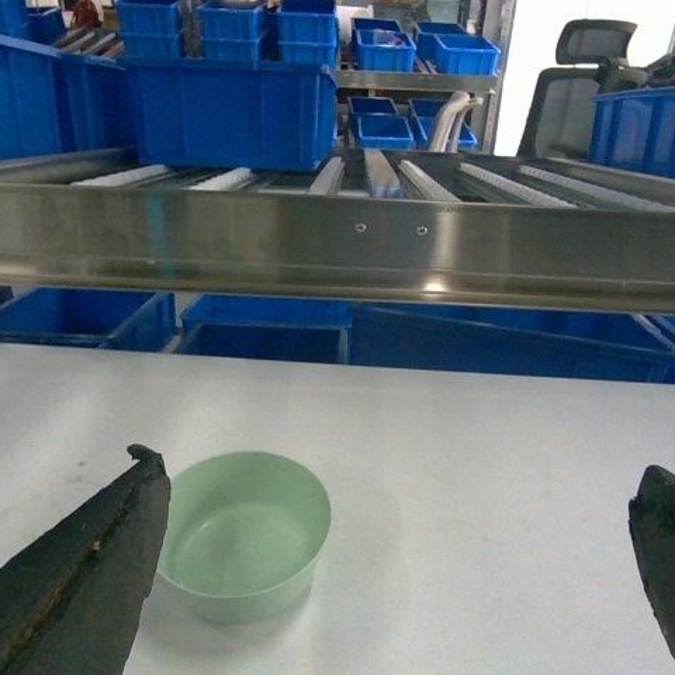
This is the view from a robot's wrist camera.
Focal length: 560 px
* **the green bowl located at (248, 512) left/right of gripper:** left
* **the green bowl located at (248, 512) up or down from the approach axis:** down
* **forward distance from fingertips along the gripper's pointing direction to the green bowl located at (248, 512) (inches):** 8.8
